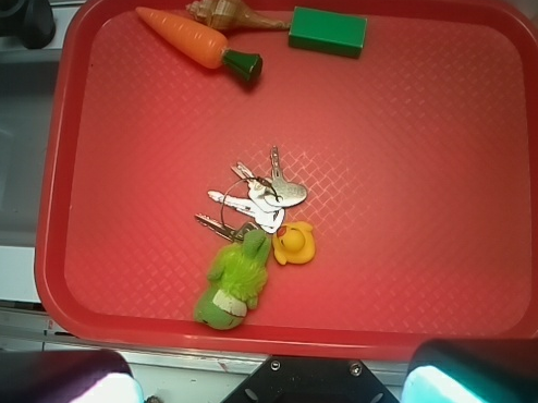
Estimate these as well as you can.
Q: Teleop here, how wide is the yellow duck so I can set the jaws (centimeters)? Answer in a sentence.
A: My estimate is 3.2 centimetres.
Q: Give the depth of the yellow duck relative to the camera. Measure in centimeters. Tell me briefly.
A: Approximately 28.3 centimetres.
